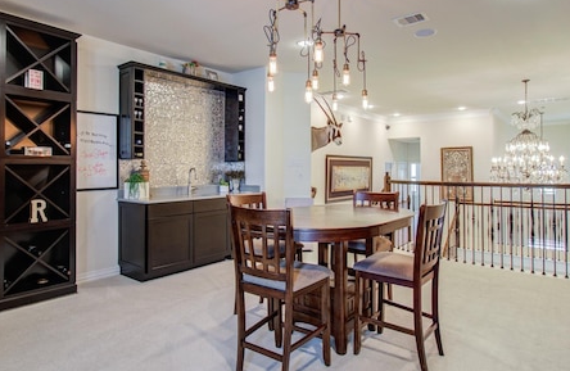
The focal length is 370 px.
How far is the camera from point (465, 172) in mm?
8433

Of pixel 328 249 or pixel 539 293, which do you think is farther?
pixel 539 293

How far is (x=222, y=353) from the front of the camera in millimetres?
2454

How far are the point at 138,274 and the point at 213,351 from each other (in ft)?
6.00

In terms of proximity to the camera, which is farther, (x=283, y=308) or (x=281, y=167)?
(x=281, y=167)

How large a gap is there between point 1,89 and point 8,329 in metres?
1.94

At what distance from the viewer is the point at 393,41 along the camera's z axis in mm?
3845

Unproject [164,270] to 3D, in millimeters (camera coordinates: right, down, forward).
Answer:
(-1304, 910, 4041)

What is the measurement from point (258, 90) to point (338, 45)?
1395 millimetres

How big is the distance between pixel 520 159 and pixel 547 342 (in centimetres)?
465

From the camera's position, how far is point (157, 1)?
2.97 m

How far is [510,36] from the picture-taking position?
12.1ft

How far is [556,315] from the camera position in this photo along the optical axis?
310 centimetres

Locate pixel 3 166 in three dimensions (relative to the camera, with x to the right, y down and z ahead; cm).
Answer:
(-241, -17, 313)

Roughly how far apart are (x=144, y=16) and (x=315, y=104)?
383 cm

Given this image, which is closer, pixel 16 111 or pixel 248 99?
pixel 16 111

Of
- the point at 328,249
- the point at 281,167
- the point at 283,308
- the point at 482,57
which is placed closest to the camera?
the point at 283,308

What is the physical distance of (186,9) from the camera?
311 cm

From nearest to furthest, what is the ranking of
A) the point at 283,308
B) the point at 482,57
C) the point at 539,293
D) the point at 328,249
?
1. the point at 283,308
2. the point at 328,249
3. the point at 539,293
4. the point at 482,57

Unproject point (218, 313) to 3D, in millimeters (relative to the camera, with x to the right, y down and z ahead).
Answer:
(-545, 1049, 3087)

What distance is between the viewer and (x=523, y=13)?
10.3ft

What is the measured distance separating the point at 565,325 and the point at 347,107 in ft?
18.3

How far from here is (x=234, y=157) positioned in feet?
16.7
